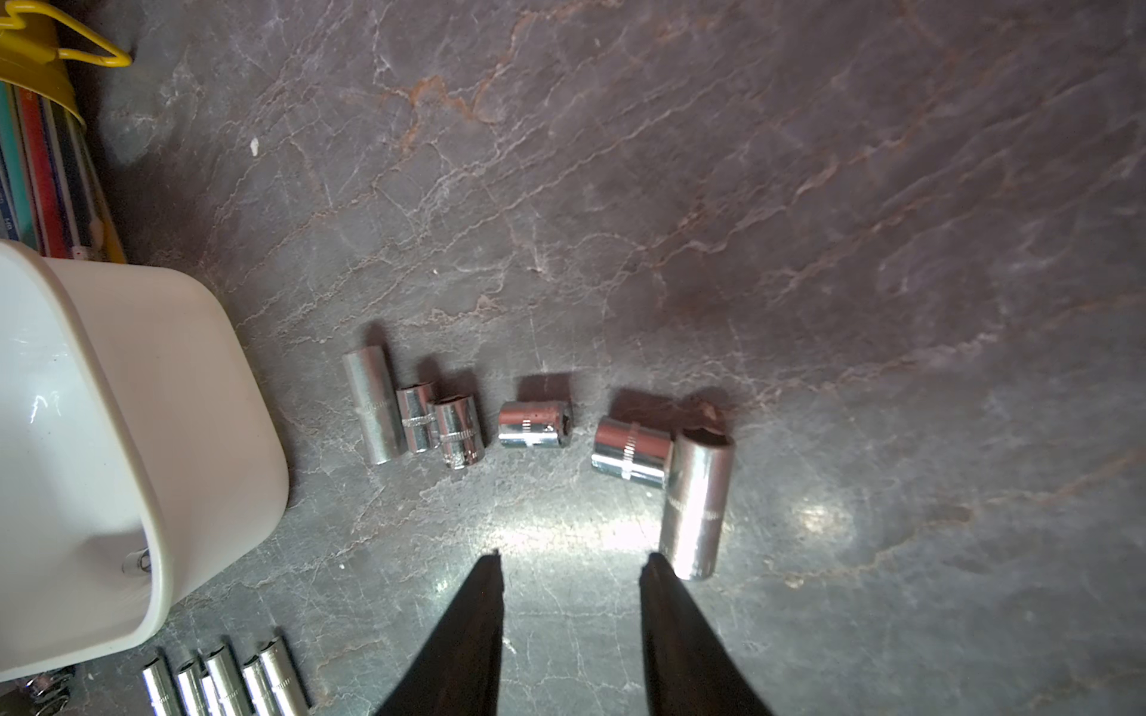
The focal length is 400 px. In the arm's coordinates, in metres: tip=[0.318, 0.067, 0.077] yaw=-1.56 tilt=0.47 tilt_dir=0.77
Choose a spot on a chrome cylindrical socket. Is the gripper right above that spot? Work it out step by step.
Chrome cylindrical socket: at (690, 523)
Spot straight below the gripper: (624, 468)
Gap right in the image ≈ 0.026 m
Gap up in the image ≈ -0.007 m
Image right, in the arm's axes = (cos(yaw), sin(yaw)) = (cos(-1.56), sin(-1.56)) = (0.011, -1.000)
Image up, in the arm's axes = (-sin(yaw), cos(yaw)) = (1.000, 0.011)
Move = gap right × image right + gap up × image up = 0.026 × (0.011, -1.000) + (-0.007) × (1.000, 0.011) = (-0.007, -0.026) m
New position = tip + move = (0.318, 0.067) + (-0.007, -0.026) = (0.311, 0.041) m
Length of the move = √((-0.007)² + (-0.026)²) = 0.027 m
Lined up (within 0.02 m)? 0.027 ≥ 0.02, so no
